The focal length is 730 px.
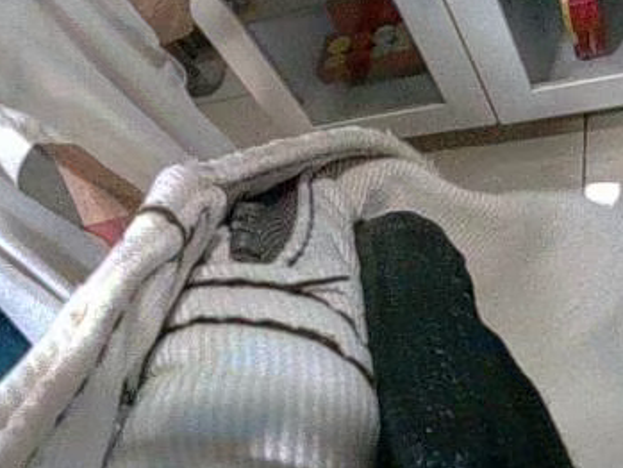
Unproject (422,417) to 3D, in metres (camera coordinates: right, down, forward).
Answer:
(0.009, 0.015, 0.061)

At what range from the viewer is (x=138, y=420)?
6.5cm

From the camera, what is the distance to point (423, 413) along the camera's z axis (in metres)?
0.062

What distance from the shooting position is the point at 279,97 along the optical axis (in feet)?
3.696

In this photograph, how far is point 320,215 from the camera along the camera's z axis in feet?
0.279

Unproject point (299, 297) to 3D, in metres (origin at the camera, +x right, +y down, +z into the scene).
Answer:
(-0.001, 0.006, 0.073)

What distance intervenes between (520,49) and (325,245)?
3.048ft

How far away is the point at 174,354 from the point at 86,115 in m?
0.400

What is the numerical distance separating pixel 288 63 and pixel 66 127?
2.382ft

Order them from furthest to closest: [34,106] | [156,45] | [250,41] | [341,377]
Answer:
[250,41]
[156,45]
[34,106]
[341,377]

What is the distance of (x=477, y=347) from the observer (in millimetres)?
65

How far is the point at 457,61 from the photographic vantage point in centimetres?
96.2

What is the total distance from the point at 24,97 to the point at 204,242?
1.193 feet

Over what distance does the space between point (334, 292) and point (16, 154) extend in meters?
0.319

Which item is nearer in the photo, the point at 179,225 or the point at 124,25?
the point at 179,225

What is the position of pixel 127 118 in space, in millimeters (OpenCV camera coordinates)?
(-123, -78, 470)

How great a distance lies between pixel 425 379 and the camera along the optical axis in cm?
6.4

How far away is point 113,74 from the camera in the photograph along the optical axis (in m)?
0.513

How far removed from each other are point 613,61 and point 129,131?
74.0 centimetres

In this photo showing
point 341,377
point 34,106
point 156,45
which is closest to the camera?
point 341,377

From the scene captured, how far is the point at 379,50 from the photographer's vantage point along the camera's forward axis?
3.804ft

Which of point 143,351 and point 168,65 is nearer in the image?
point 143,351

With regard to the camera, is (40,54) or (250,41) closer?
(40,54)
